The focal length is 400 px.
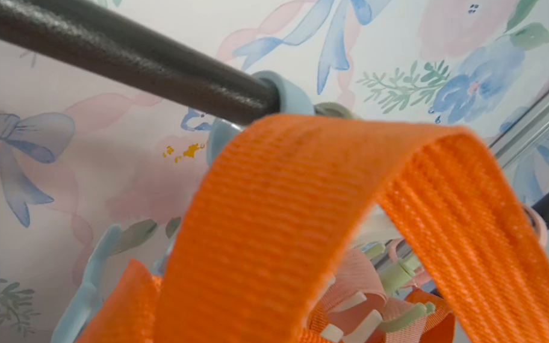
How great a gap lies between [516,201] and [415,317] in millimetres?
281

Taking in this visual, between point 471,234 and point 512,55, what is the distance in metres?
0.69

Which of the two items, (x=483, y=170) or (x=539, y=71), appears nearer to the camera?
(x=483, y=170)

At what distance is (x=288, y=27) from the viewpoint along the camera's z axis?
45.4 centimetres

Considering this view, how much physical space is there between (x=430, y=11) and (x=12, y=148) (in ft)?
1.69

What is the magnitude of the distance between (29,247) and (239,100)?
17.30 inches

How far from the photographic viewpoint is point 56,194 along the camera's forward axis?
420 millimetres

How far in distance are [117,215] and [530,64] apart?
66.2 cm

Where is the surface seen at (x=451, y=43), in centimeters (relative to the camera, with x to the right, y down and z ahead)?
(22.2, -16.5, 62.4)

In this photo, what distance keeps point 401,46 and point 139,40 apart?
0.53m

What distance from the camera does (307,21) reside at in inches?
18.28

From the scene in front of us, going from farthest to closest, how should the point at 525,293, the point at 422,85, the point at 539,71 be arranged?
the point at 539,71 → the point at 422,85 → the point at 525,293

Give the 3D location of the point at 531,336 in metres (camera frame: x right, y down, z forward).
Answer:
(0.062, 0.038, 0.137)

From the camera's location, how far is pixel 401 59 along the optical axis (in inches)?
23.39

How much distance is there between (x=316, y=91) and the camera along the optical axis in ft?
1.80

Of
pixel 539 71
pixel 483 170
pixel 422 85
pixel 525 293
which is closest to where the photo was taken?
pixel 483 170

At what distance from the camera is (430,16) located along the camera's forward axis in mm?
568

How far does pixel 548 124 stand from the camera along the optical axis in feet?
2.75

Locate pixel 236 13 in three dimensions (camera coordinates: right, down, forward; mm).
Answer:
(-38, -149, 402)

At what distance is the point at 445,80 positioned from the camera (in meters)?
0.68

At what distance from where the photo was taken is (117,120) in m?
0.40

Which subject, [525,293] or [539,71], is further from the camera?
[539,71]

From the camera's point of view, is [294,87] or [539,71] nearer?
[294,87]
